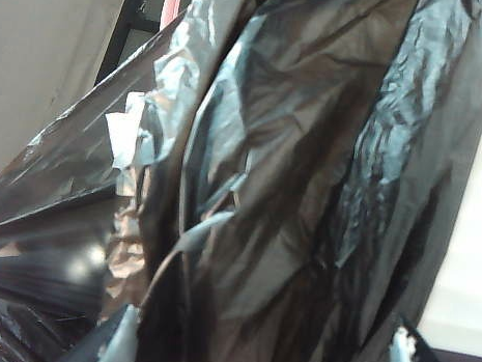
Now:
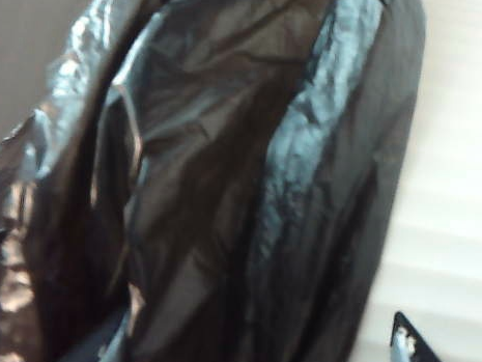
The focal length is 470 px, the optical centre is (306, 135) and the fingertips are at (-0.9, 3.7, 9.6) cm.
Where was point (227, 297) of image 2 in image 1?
[310, 274]
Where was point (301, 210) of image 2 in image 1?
[387, 201]
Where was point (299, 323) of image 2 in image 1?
[376, 301]
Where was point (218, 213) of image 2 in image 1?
[303, 199]
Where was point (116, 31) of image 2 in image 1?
[220, 32]
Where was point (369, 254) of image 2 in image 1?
[439, 242]
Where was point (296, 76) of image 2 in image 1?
[379, 78]
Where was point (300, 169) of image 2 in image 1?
[387, 164]
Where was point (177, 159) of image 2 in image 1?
[278, 148]
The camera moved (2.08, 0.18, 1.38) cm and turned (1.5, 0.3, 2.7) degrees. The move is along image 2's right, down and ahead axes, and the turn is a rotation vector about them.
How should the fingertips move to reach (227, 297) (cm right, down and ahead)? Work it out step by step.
In image 1: (310, 274)
Lens distortion: small
Corrected for the turn = (310, 274) rotated by (-1.5, -0.3, -2.7) degrees = (314, 287)
Shift in x = 314 − 227 = 87 px
Pixels from centre = 314 − 306 = 8 px
Depth = (focal length × move right − pixels from centre × move ahead) / shift = (470 × 2.08 − 8 × 1.38) / 87 = (977.6 − 11.04) / 87 = 966.56 / 87 = 11.1 cm
Right of the camera = (x − centre x) × depth / focal length = (227 − 306) × 11.1 / 470 = -1.9 cm
Down from the camera = (y − centre y) × depth / focal length = (297 − 135) × 11.1 / 470 = 3.8 cm
From the fingertips = (right, down, depth) − fingertips = (-1.9, 3.8, 11.1) − (-0.9, 3.7, 9.6) = (-1.0, 0.1, 1.5) cm
If I closed now, would that point be between the fingertips? maybe
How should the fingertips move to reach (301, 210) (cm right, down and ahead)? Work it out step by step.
In image 1: (387, 201)
Lens distortion: small
Corrected for the turn = (387, 201) rotated by (-1.5, -0.3, -2.7) degrees = (388, 210)
Shift in x = 388 − 301 = 87 px
Pixels from centre = 388 − 306 = 82 px
Depth = (focal length × move right − pixels from centre × move ahead) / shift = (470 × 2.08 − 82 × 1.38) / 87 = (977.6 − 113.16) / 87 = 864.44 / 87 = 9.9 cm
Right of the camera = (x − centre x) × depth / focal length = (301 − 306) × 9.9 / 470 = -0.1 cm
Down from the camera = (y − centre y) × depth / focal length = (210 − 135) × 9.9 / 470 = 1.6 cm
From the fingertips = (right, down, depth) − fingertips = (-0.1, 1.6, 9.9) − (-0.9, 3.7, 9.6) = (0.8, -2.1, 0.3) cm
If I closed now, would that point be between the fingertips? maybe
